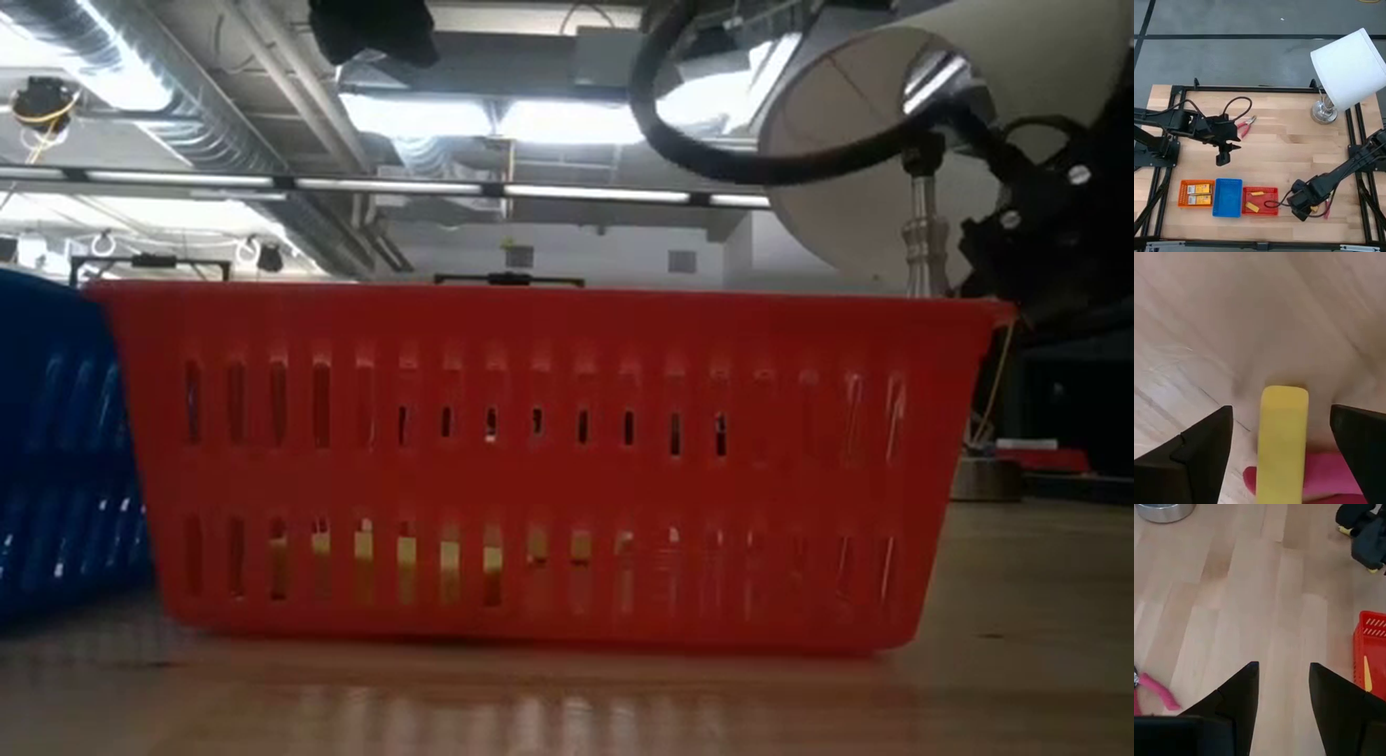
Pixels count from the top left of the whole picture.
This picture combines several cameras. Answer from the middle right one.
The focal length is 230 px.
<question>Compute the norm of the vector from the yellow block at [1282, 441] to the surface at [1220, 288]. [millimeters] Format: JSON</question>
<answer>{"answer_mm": 67}</answer>
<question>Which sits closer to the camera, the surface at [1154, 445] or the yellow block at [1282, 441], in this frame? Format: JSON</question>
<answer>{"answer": "yellow block at [1282, 441]"}</answer>
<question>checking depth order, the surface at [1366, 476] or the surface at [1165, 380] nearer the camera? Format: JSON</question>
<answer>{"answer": "surface at [1366, 476]"}</answer>
